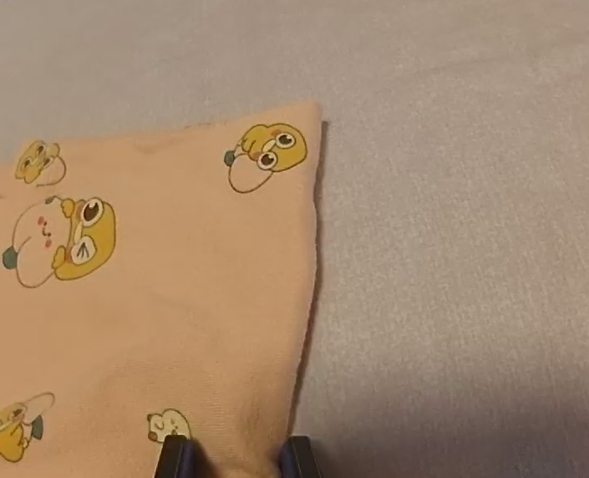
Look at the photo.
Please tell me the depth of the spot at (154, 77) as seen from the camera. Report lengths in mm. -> 217
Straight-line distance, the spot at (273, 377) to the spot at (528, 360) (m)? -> 0.06
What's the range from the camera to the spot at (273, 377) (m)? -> 0.12
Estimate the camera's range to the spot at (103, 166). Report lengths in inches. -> 7
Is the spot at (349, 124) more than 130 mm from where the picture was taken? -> yes
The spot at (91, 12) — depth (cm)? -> 29
